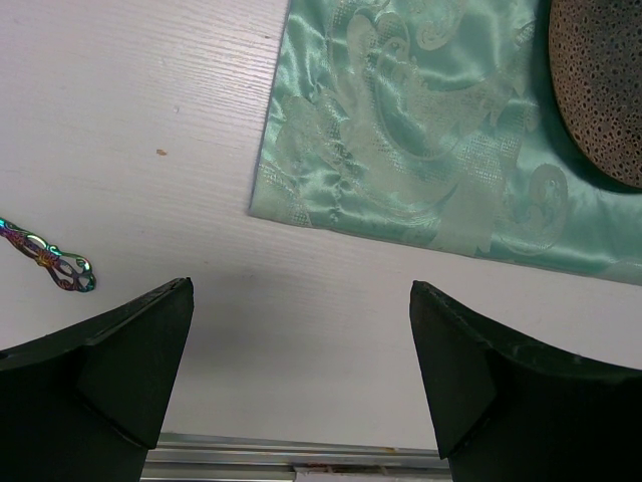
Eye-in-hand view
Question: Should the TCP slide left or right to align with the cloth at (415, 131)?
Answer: Going by the photo, right.

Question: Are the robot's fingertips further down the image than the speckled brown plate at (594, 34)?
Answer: Yes.

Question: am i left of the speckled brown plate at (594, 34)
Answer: yes

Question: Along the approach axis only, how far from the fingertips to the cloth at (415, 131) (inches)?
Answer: 6.4 inches in the pointing direction.

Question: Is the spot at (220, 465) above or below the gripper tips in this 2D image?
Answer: The spot at (220, 465) appears below the gripper tips in the 2D image.

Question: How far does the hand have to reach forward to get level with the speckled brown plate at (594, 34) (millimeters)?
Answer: Still 222 millimeters.

